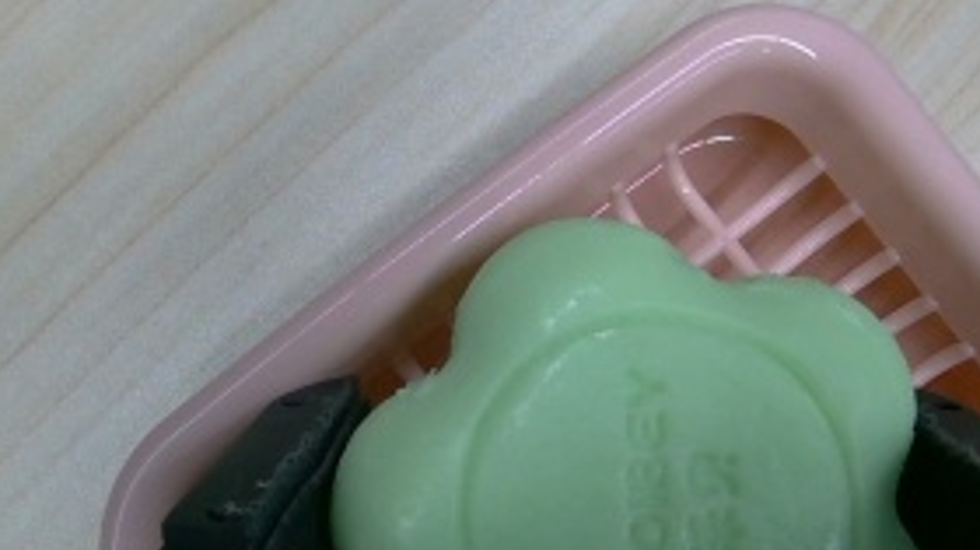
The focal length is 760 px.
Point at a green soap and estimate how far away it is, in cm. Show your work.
Position in the image: (621, 534)
Endpoints: (337, 509), (894, 509)
Span in the image = 894 - 337 = 557 px
Real span ~ 5.6 cm
Depth = focal length * real span / span in the image = 760 * 5.6 / 557 = 7.6 cm
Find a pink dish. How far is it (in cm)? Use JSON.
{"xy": [761, 145], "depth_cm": 11.9}
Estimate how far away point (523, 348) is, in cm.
7.3
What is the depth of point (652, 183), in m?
0.116
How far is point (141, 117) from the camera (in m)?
0.127
